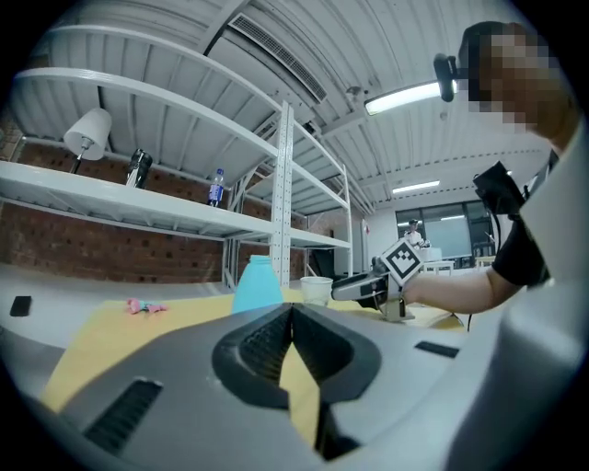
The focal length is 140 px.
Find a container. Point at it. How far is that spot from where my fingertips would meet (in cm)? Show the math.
Where the fingertips would meet: pixel (303, 299), depth ≈ 11.0 cm
Container: pixel (259, 284), depth ≈ 15.8 cm
Ahead = object depth - fingertip depth = 15.8 - 11.0 = 4.8 cm
Right of the fingertips ≈ -5.0 cm
Down from the fingertips ≈ 0.6 cm
Distance = √(ahead² + right² + down²) = √(4.8² + (-5.0)² + 0.6²) = 7.0 cm
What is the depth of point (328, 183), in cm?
268.7
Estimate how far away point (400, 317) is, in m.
0.210
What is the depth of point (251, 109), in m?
0.744
